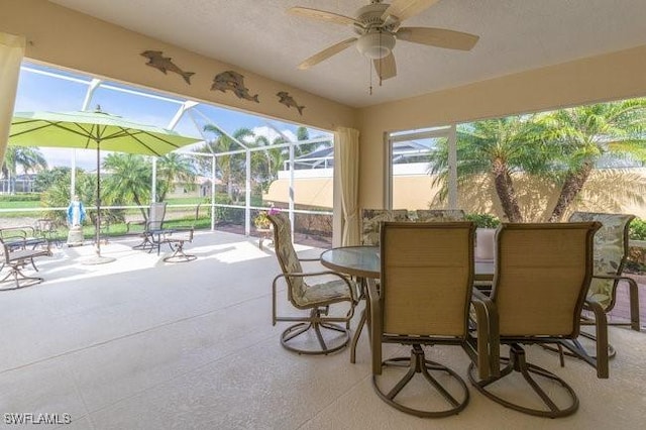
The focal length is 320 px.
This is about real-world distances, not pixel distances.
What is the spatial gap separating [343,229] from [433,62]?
2.70 metres

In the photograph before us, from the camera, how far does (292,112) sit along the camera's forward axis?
14.0 ft

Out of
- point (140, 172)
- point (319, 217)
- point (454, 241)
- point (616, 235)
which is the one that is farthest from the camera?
point (140, 172)

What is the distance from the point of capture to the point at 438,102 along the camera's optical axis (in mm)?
4328

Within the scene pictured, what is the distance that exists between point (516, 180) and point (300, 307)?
3.75 metres

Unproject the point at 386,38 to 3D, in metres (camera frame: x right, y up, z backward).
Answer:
(0.41, 1.14, -2.05)

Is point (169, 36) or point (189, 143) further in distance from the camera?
point (189, 143)

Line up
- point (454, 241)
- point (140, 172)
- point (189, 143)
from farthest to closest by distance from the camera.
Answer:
point (140, 172) → point (189, 143) → point (454, 241)

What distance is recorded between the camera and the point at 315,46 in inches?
120

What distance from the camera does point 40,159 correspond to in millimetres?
6895

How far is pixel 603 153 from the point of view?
3.83 metres

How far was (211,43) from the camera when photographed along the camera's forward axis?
304 centimetres

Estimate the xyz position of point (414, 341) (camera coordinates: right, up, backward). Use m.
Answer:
(0.50, -0.70, -1.75)

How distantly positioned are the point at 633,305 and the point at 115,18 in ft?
14.8

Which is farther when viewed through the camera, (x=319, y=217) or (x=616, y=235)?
(x=319, y=217)

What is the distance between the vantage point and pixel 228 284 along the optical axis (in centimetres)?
420

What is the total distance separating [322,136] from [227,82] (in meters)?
3.14

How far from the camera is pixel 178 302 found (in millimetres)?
3484

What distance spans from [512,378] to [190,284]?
11.9 feet

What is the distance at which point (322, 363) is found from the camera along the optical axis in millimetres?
2266

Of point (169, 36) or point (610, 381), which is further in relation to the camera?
point (169, 36)

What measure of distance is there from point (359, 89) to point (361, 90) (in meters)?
0.05

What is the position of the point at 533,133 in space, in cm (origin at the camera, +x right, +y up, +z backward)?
(294, 114, -445)
